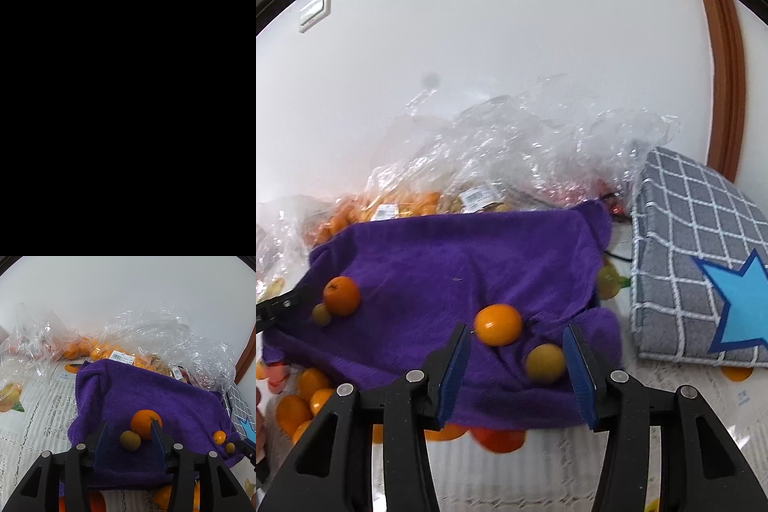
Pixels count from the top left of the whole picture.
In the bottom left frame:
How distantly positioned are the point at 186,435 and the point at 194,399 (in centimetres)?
12.7

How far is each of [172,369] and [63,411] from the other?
276 millimetres

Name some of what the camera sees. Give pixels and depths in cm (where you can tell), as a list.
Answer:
- desk (23,433)
- small greenish-yellow fruit (130,440): 12.9 cm
- large orange (145,426): 13.9 cm

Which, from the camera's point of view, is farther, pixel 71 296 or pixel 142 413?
pixel 71 296

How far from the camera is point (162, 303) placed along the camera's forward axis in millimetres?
303

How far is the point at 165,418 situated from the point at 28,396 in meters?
0.24

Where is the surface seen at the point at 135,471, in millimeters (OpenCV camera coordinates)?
(9, 101, 114)

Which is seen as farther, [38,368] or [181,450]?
[38,368]

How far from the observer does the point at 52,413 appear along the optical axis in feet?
0.47

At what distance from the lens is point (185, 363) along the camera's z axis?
1.066ft

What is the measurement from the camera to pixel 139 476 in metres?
0.09

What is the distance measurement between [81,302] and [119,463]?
0.38m

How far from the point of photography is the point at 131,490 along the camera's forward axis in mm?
96

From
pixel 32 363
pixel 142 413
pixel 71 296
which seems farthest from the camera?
pixel 71 296

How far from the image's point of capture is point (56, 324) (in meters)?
0.20

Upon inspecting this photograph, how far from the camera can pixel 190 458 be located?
0.06 meters

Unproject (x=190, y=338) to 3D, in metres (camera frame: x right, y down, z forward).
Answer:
(0.199, -0.149, 0.331)

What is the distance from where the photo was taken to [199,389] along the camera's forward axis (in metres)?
0.28
